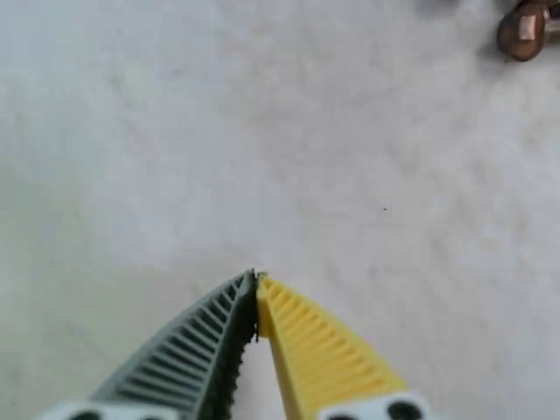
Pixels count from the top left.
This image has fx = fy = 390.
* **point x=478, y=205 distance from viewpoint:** 0.148 m.
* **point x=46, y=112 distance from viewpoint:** 0.169 m.
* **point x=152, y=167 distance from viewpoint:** 0.160 m.
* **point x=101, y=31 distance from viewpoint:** 0.177 m.
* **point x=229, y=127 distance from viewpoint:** 0.162 m.
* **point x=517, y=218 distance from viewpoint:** 0.146 m.
